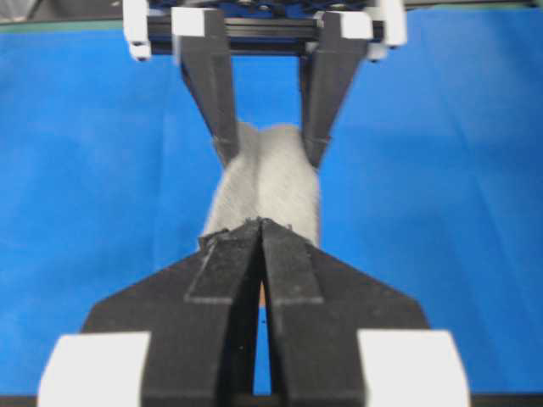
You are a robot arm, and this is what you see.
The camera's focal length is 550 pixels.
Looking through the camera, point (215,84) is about 290 millimeters away.
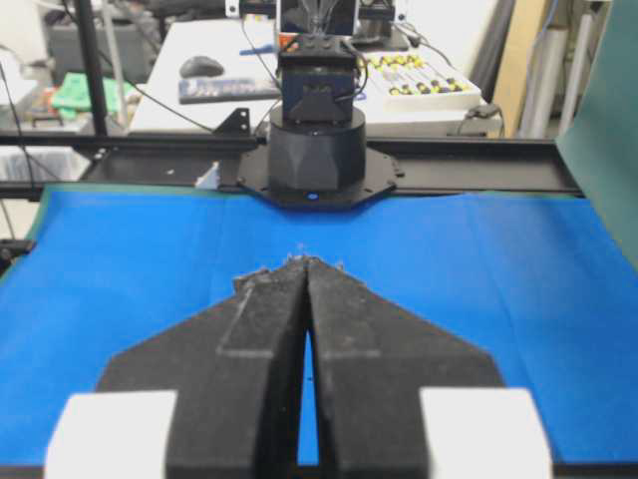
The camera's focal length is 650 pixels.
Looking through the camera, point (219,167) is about 905 millimeters away.
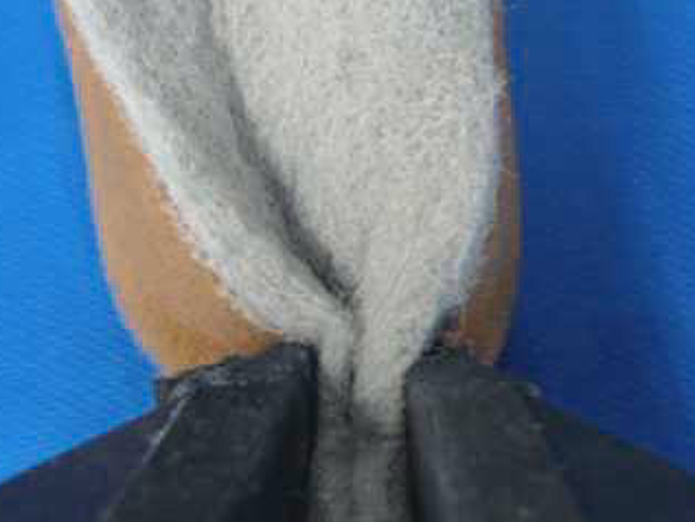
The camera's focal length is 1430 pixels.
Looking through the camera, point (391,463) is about 147 millimeters away.
